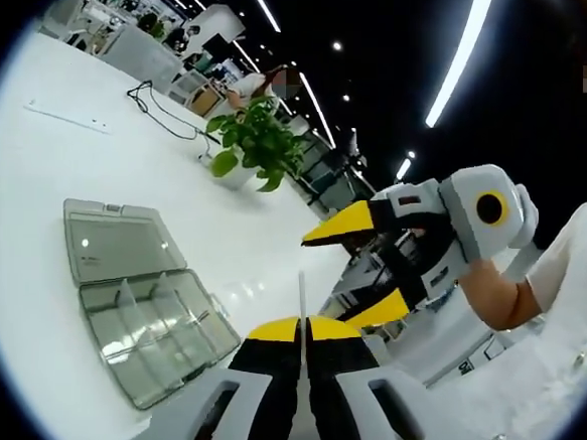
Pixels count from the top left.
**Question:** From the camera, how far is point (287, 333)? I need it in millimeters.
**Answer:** 83

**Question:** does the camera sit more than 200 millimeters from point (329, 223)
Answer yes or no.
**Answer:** No.

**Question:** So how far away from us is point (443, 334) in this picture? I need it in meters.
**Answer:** 1.623

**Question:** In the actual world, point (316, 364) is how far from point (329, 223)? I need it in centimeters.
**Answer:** 8.6

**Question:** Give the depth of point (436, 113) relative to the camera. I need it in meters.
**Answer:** 1.936

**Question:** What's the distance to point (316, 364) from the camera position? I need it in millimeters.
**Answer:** 62

